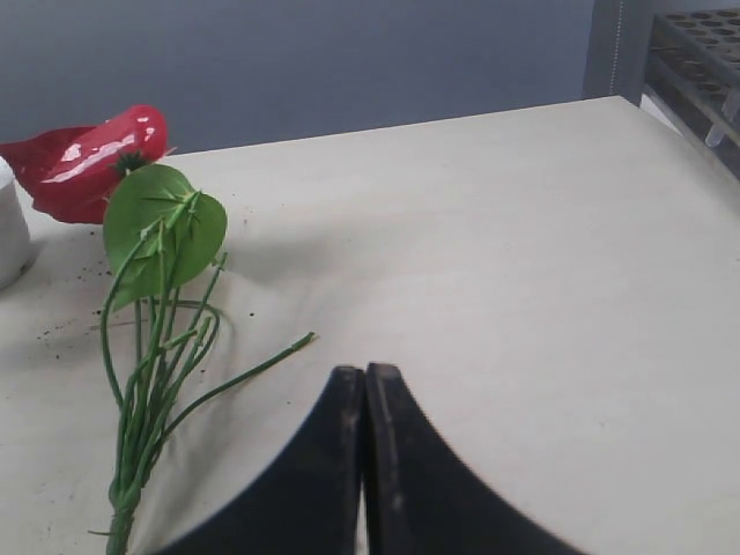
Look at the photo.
In the real scene, the point at [279, 57] and the point at [293, 349] are separated by 60.8 centimetres, point to point.
Measured in 3D, the distance from the point at [660, 451] to the point at [256, 269] is 30.2 centimetres.
Relative to the camera, the point at [256, 269] sits at a depth of 45.5 centimetres.
Relative to the camera, the point at [293, 349] sits at a depth of 37.3 centimetres.
The camera sees the point at [279, 57] at a depth of 85.8 centimetres.
In terms of distance to the camera, between the point at [26, 406] and the point at [694, 450] the larger belongs to the point at [26, 406].
Subtracting the depth of the point at [660, 451] from that of the point at [32, 362] gives 10.8 centimetres.
